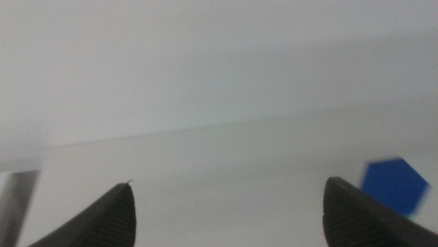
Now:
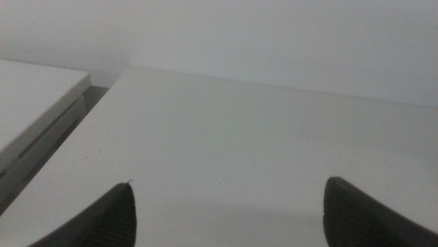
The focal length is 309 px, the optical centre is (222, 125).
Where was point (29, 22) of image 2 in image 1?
out of view
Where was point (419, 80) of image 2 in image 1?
[312, 93]
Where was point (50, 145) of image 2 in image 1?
out of view
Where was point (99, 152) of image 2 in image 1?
out of view
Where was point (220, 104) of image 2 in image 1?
[152, 170]
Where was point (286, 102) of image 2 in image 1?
[209, 147]
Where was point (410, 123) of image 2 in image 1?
[311, 138]
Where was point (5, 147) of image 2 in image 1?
out of view
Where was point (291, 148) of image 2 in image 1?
[219, 200]
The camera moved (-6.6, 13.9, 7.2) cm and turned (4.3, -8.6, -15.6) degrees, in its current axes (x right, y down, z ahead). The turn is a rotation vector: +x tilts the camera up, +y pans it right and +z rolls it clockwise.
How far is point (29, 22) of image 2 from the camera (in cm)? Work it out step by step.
In image 1: out of view, so can't triangulate
Depth ≈ 58.3 cm
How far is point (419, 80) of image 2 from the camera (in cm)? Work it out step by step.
In image 1: (312, 93)
Lens distortion: small
Corrected for the turn = (312, 93) rotated by (-4.3, 8.6, 15.6) degrees = (367, 148)
Shift in y = 148 - 80 = 68 px
Pixels from centre = 148 - 125 = 23 px
Depth = (focal length × move down - pixels from centre × move ahead) / shift = (309 × 13.9 - 23 × 7.2) / 68 = (4295.1 - 165.6) / 68 = 4129.5 / 68 = 60.7 cm
